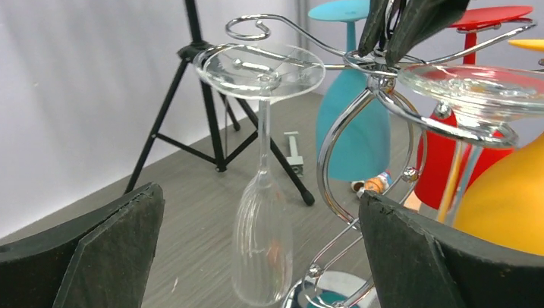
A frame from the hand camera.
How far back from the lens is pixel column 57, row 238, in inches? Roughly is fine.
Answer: 3 inches
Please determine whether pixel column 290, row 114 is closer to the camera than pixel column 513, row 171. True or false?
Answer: False
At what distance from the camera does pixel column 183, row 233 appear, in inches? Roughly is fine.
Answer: 22 inches
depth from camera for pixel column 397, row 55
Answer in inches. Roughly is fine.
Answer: 8 inches
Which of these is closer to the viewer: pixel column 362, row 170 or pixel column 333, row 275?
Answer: Pixel column 362, row 170
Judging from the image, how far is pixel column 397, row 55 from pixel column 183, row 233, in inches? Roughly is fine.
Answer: 18 inches
